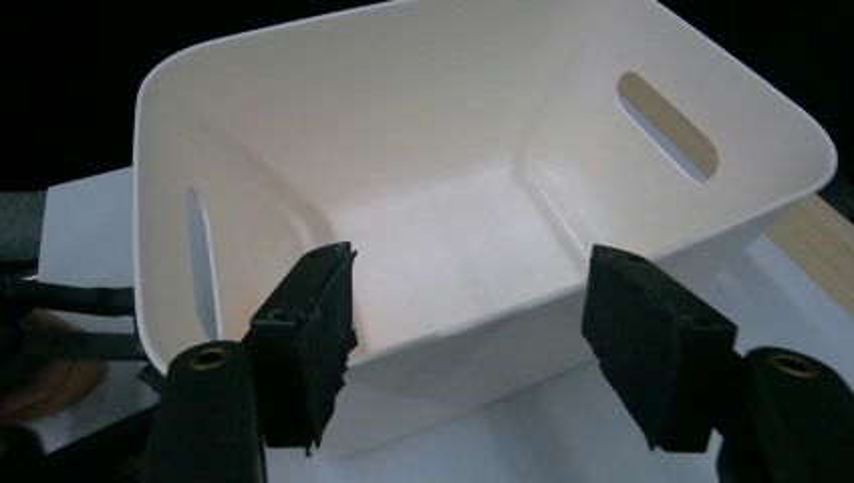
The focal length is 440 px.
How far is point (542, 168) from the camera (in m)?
0.344
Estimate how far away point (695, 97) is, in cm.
22.2
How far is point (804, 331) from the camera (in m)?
0.282
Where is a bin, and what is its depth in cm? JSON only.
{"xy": [454, 129], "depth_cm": 31.2}
